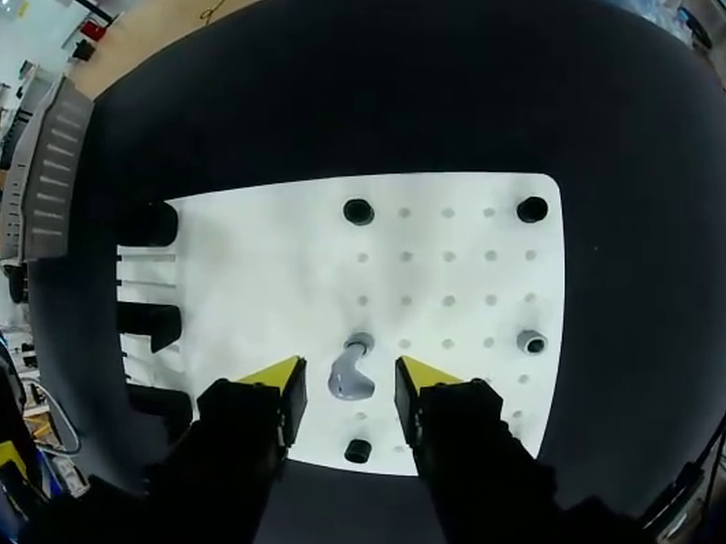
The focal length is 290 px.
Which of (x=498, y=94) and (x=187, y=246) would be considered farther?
(x=187, y=246)

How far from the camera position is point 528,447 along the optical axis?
11.8cm

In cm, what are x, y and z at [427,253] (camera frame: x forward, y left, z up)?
(12.8, -2.9, 0.8)

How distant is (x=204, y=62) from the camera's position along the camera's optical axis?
0.539ft

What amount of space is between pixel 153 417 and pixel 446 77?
12.91 inches

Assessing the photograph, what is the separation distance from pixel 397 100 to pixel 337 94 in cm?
3.5

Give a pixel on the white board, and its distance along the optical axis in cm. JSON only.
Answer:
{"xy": [447, 280], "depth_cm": 12.7}

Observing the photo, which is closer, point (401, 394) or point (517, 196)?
point (401, 394)

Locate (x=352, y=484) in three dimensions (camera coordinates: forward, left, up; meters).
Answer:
(0.142, 0.006, -0.131)

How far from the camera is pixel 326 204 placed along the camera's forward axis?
0.449 feet

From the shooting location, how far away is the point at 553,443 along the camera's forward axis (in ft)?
0.388

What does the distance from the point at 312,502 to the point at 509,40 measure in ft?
1.072

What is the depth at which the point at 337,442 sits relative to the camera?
5.41 inches

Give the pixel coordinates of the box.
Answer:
(52, 170)

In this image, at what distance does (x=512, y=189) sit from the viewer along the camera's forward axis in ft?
0.392

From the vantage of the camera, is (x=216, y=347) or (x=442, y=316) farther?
(x=216, y=347)

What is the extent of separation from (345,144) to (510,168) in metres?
0.086

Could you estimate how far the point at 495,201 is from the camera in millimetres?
121

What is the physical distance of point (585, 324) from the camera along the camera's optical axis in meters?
0.116
